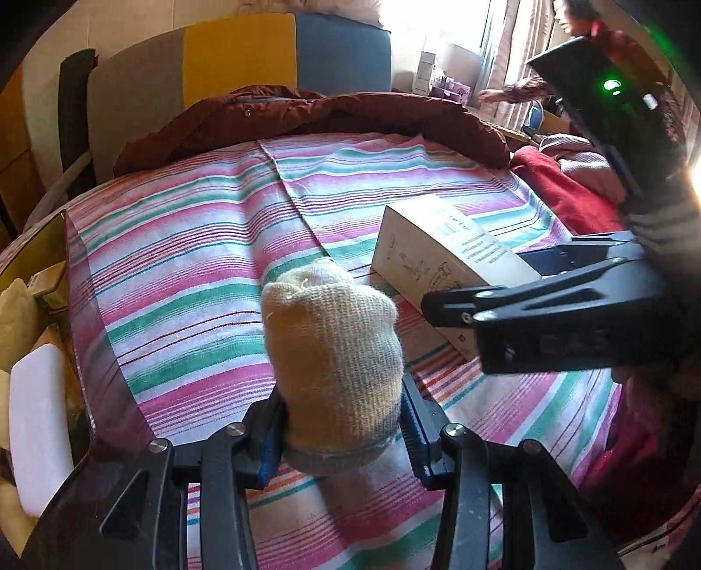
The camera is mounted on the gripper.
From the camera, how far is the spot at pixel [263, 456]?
0.067 m.
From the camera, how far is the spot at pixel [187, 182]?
0.253 m.
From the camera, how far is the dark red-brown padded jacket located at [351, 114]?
0.379 m.
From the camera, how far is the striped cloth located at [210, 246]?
0.191 m.
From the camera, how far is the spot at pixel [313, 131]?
0.379 m.
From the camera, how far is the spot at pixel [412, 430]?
0.080 m.
